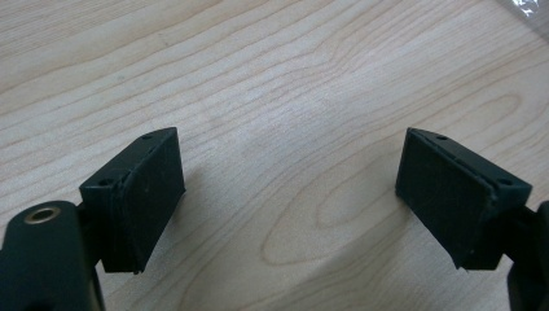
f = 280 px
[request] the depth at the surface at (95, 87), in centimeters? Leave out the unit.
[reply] 11.6
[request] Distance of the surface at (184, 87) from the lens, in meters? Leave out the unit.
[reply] 0.117
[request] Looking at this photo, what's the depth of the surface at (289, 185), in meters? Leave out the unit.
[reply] 0.101
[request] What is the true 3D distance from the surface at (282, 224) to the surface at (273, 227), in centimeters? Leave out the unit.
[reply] 0.3
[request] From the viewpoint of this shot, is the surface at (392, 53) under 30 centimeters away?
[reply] yes
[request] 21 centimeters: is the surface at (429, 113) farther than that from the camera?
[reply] no
